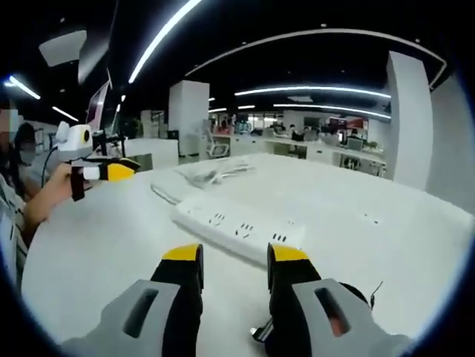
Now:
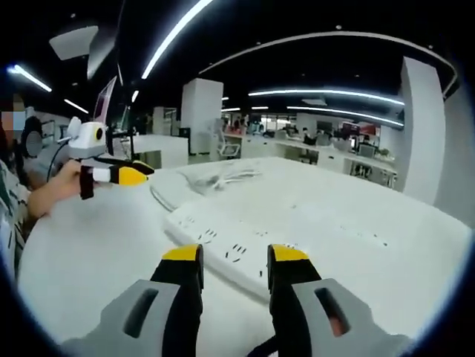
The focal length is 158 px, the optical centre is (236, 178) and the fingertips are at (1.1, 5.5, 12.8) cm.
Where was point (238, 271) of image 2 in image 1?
[247, 245]
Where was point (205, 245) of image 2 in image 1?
[215, 228]
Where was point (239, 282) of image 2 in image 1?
[245, 254]
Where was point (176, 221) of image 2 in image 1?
[185, 210]
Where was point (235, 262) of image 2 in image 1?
[245, 237]
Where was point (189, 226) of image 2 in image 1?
[198, 213]
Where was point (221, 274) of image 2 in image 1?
[228, 249]
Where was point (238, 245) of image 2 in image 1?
[245, 224]
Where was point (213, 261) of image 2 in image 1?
[222, 239]
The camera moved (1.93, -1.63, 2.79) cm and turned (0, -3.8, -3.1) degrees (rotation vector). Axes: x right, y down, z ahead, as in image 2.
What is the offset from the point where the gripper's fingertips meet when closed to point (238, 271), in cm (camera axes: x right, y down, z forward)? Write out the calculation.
Match in image 1: (247, 245)
Lens distortion: too large to triangulate
Estimated depth: about 14.0 cm
Right of the camera: about 0.2 cm
Down from the camera: about 9.5 cm
From the fingertips = (right, down, depth) - fingertips = (0.2, 9.5, 14.0) - (1.1, 5.5, 12.8) = (-0.9, 4.0, 1.2) cm
Would closing now pinch that exact spot? no
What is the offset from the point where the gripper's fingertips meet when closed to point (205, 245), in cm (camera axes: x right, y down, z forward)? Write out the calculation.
Match in image 1: (215, 228)
Lens distortion: too large to triangulate
Estimated depth: about 17.2 cm
Right of the camera: about -3.7 cm
Down from the camera: about 7.8 cm
From the fingertips = (right, down, depth) - fingertips = (-3.7, 7.8, 17.2) - (1.1, 5.5, 12.8) = (-4.8, 2.3, 4.4) cm
Would closing now pinch that exact spot? no
